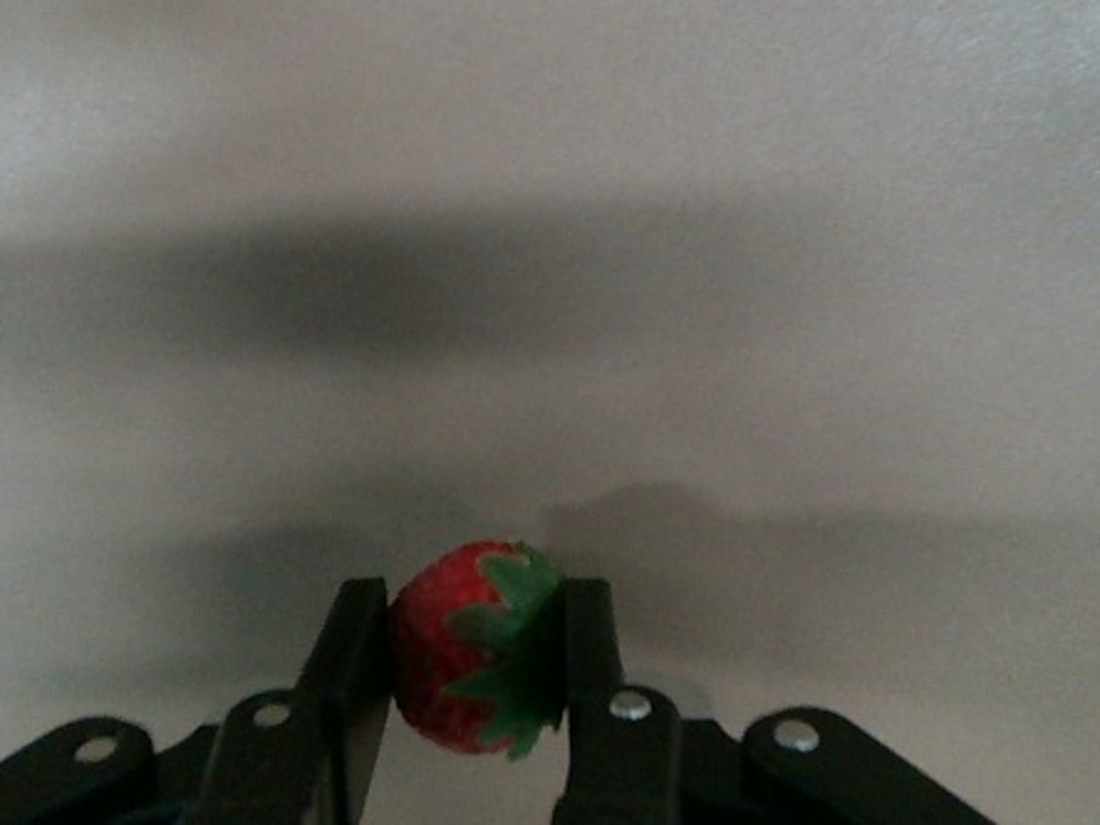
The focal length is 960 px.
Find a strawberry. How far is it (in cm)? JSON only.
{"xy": [474, 625], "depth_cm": 14.2}
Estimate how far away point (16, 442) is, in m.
0.201
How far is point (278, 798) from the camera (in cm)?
9.5
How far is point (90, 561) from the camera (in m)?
0.201
